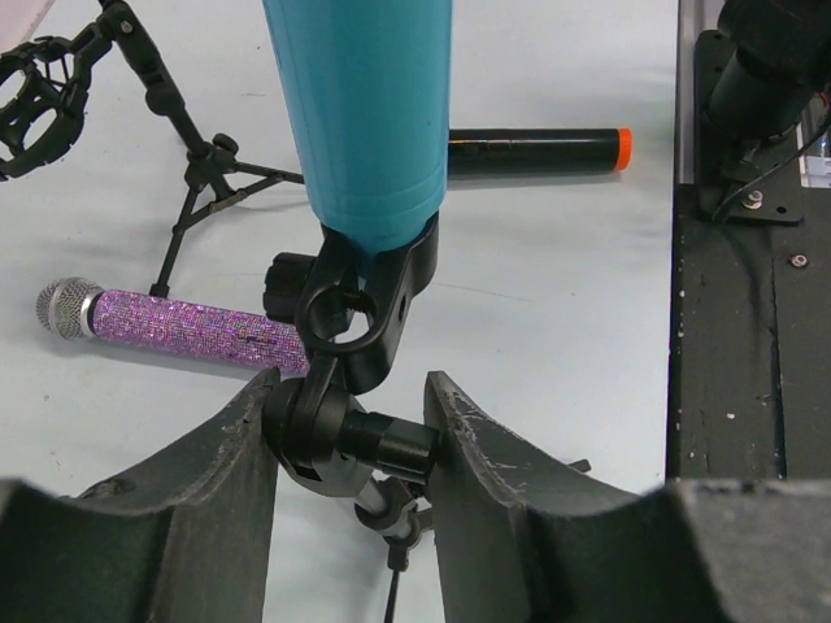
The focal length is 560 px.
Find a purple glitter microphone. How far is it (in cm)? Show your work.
Pixel: (139, 321)
Edge pixels: (169, 351), (177, 301)
Apparent size = √((177 − 169)² + (351 − 301)²) = 51 px
Actual size ≈ 3.8 cm
Depth = focal length × actual size ÷ apparent size = 560 × 3.8 ÷ 51 = 41.7 cm
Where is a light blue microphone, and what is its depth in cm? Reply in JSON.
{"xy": [361, 48], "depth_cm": 8.9}
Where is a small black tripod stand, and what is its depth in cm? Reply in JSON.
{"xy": [48, 94], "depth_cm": 32.9}
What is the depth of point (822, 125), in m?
0.433
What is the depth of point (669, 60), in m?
0.498
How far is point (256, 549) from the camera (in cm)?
9.4
